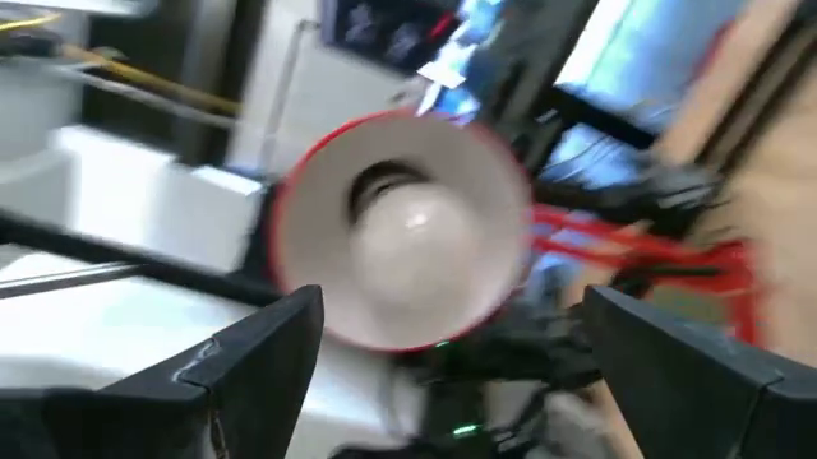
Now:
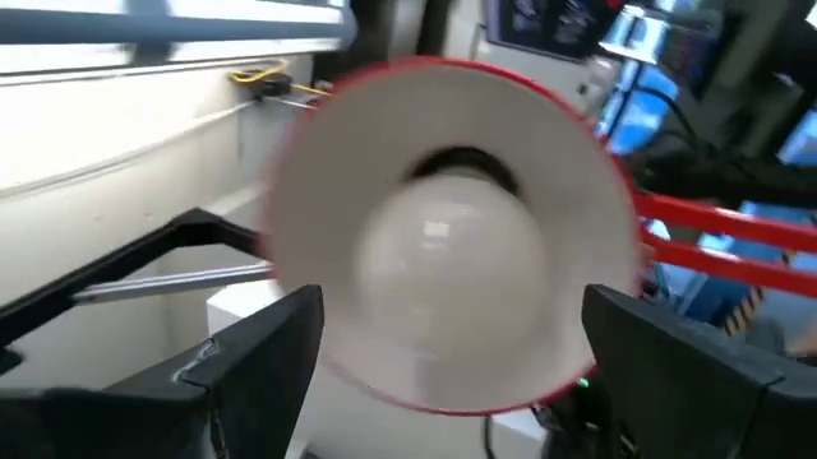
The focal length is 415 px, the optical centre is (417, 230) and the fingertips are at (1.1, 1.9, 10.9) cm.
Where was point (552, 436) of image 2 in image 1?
[432, 387]
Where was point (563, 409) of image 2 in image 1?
[439, 365]
